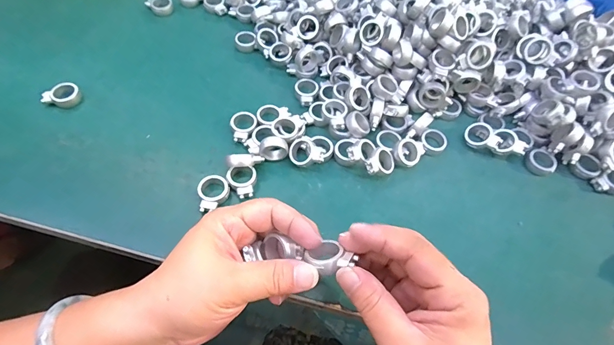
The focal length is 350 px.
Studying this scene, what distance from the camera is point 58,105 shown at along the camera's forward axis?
34.4 centimetres

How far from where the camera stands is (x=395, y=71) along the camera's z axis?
363 millimetres

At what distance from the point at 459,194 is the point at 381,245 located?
0.521 ft

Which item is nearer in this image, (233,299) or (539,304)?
(233,299)

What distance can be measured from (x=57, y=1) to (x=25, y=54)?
0.119m

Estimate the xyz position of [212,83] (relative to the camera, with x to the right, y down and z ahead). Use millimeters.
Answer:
(-103, -97, 383)

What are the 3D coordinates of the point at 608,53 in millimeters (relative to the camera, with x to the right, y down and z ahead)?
(301, -119, 349)

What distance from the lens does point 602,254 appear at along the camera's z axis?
0.300 meters

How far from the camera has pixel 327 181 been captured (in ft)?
1.053

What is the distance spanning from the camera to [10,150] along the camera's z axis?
1.041ft

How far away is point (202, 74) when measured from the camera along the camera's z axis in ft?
1.279

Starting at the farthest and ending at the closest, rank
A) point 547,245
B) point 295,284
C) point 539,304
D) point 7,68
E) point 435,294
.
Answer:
1. point 7,68
2. point 547,245
3. point 539,304
4. point 295,284
5. point 435,294

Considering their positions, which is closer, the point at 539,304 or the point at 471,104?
the point at 539,304

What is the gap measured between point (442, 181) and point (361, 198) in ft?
0.264

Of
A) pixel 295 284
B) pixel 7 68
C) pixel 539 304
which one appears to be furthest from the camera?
pixel 7 68

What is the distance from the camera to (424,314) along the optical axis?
0.631 feet

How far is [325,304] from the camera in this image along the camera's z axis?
0.879 feet

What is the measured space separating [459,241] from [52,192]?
0.348 metres

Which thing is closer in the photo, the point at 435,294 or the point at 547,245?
the point at 435,294

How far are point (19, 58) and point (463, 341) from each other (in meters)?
0.482

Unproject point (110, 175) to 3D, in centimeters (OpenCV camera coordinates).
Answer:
(-17.4, 0.2, 31.1)

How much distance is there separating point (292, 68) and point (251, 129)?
9.7 centimetres

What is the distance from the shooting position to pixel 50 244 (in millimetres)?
957
